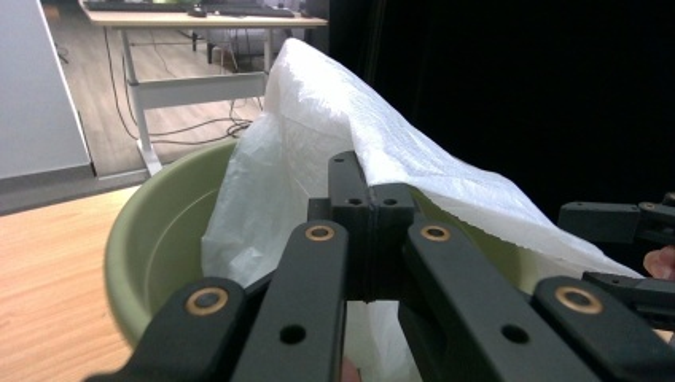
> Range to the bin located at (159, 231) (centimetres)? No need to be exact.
20 centimeters
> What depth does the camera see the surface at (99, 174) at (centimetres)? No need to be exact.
164 centimeters
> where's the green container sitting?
It's on a light wooden tabletop.
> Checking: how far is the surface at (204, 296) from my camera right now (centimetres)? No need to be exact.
6 centimeters
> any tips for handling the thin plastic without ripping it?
grip gently, pull slowly
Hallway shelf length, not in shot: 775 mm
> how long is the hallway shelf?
The hallway shelf is 775 mm long.
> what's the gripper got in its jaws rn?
It's pinching the edge of a white plastic bag.
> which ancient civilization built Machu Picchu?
the Inca
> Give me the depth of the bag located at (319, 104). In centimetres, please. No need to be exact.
16 centimeters
